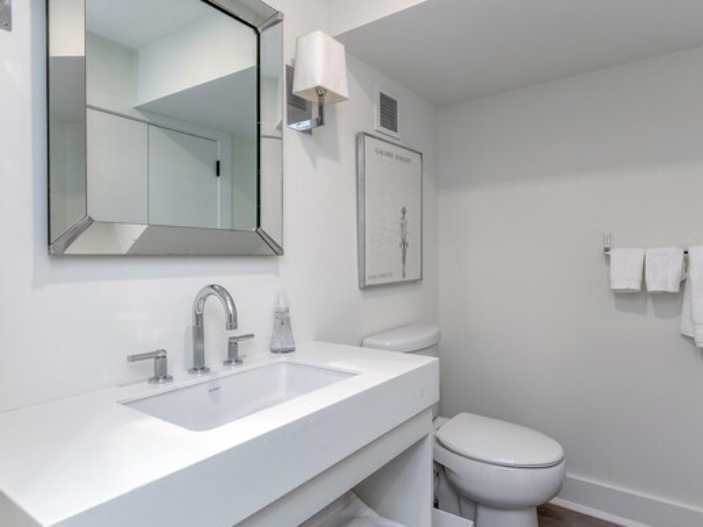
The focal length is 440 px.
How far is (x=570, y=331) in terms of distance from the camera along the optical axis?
77.4 inches

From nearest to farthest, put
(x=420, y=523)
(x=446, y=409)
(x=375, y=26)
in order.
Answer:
1. (x=420, y=523)
2. (x=375, y=26)
3. (x=446, y=409)

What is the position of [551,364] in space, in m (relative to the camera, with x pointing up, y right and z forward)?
(-0.47, 0.94, 2.02)

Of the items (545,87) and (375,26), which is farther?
(545,87)

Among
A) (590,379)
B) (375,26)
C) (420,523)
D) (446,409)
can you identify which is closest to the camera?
(420,523)

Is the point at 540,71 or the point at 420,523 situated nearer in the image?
the point at 420,523

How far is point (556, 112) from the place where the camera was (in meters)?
2.01

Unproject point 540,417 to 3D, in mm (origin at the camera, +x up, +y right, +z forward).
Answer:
(-730, 897, 2046)

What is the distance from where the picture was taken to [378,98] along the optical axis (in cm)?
194

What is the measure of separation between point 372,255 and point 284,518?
1.19 m

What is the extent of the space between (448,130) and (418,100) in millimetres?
243

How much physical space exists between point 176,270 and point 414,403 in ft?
2.38

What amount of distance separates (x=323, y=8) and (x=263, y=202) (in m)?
0.82

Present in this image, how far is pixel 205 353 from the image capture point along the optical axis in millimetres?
1245

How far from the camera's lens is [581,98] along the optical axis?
1940 mm

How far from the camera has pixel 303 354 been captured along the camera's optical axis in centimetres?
137

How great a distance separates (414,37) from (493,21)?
0.95ft

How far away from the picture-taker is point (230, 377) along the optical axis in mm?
1198

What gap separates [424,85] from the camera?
6.88 ft

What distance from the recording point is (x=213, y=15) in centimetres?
131

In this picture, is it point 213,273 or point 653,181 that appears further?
point 653,181

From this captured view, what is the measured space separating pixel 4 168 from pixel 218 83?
608 millimetres

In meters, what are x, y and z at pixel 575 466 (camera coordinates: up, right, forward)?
(-0.92, 1.02, 1.95)
